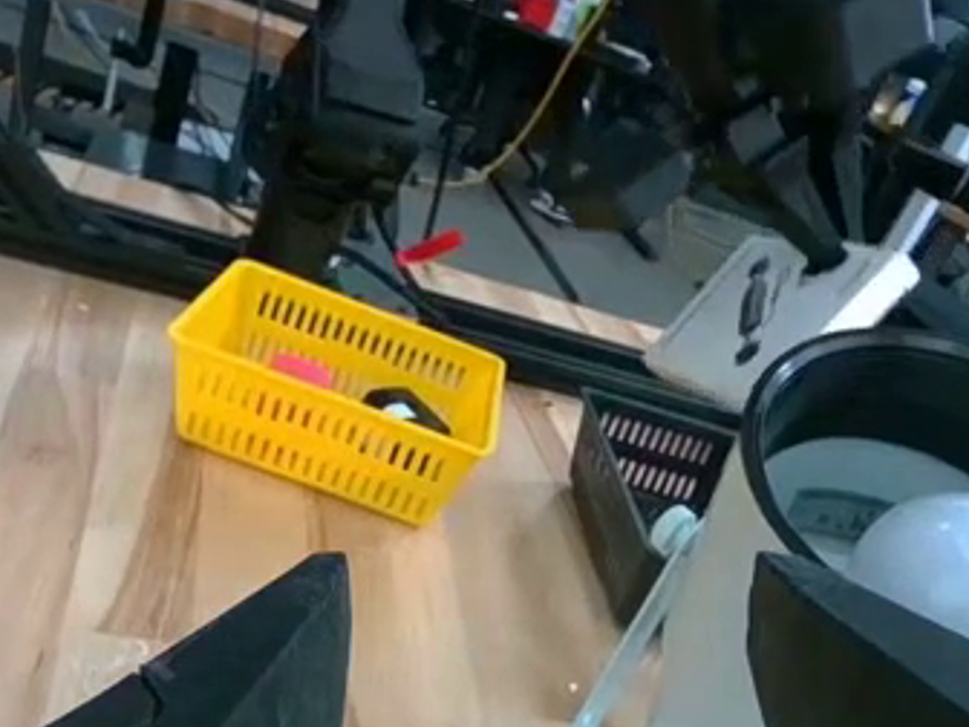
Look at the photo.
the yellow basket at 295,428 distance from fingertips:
12.9 inches
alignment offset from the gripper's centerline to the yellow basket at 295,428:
left 3.7 inches, down 3.4 inches
